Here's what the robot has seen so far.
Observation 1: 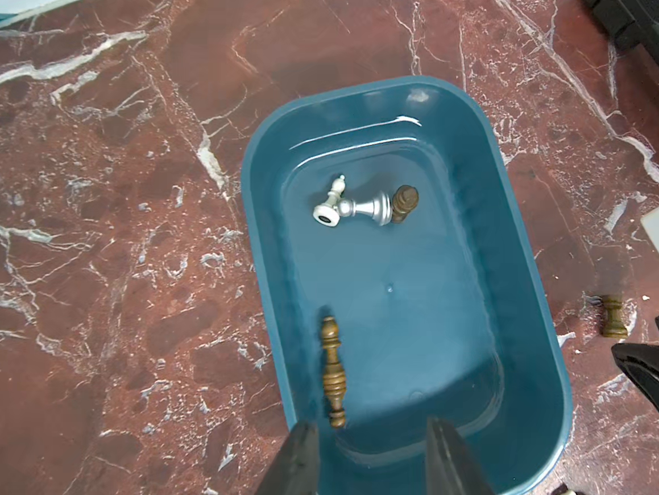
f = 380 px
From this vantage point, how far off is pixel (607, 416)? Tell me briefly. About 0.284m from the camera.
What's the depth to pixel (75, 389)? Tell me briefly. Depth: 0.287m.
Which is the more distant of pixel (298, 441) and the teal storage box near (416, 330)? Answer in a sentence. The teal storage box near (416, 330), it's more distant.
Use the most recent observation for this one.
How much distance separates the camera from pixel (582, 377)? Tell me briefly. Roughly 0.287m from the viewpoint.
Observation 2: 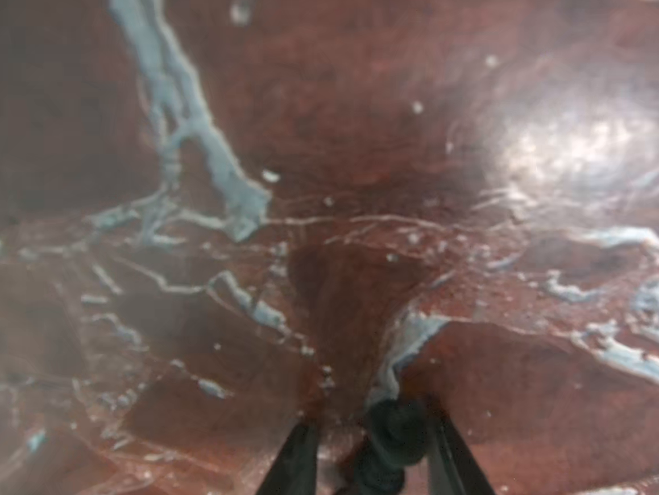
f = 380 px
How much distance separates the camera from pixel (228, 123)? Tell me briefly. Close to 0.061m.
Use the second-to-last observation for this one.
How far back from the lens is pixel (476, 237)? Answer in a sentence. Its depth is about 0.285m.
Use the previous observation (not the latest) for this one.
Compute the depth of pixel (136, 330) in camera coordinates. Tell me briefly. Maybe 0.291m.
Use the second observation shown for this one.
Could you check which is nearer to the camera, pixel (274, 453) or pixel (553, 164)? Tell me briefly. pixel (553, 164)
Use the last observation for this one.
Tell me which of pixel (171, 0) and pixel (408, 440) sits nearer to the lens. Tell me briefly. pixel (171, 0)
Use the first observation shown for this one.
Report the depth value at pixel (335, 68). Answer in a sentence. It's about 0.313m away.
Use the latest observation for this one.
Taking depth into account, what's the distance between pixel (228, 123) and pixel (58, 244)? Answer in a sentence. I'd say 0.041m.
